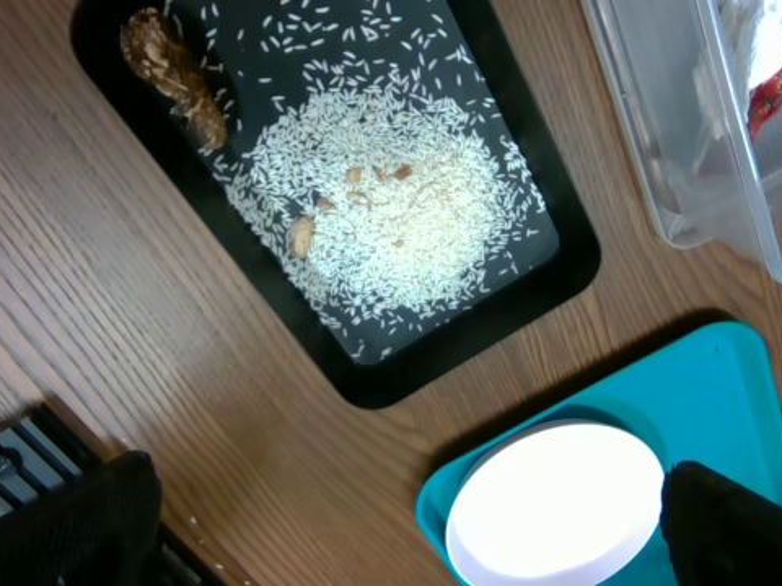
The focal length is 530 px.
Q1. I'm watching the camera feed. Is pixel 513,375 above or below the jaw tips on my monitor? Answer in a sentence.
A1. Pixel 513,375 appears above the jaw tips in the 2D image.

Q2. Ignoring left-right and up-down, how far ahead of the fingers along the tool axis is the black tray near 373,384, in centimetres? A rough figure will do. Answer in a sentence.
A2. The fingertips would draw even with the black tray near 373,384 after a forward move of 23 centimetres.

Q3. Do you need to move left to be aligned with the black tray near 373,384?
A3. Yes

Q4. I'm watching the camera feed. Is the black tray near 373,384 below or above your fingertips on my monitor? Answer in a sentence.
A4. In the photo, the black tray near 373,384 is above the fingertips.

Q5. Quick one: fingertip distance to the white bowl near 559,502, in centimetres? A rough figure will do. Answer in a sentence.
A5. Distance from the claw tips to the white bowl near 559,502 is estimated at 40 centimetres.

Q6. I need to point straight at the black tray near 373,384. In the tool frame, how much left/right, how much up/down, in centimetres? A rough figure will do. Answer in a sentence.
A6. The alignment correction needed for the black tray near 373,384 in the gripper's own frame is 3 centimetres left and 14 centimetres down.

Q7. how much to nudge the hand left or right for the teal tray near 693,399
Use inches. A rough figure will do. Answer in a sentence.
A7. Lining my fingers up with the teal tray near 693,399 takes a sideways move of 9 inches right.

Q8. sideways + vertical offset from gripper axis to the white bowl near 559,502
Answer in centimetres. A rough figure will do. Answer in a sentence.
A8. Aligning the claw with the white bowl near 559,502 in gripper coordinates takes 12 centimetres right and 28 centimetres down.

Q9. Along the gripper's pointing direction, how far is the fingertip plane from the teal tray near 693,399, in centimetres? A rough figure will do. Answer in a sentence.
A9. The teal tray near 693,399 lies ahead of the gripper tips, along the gripper axis, by 28 centimetres.

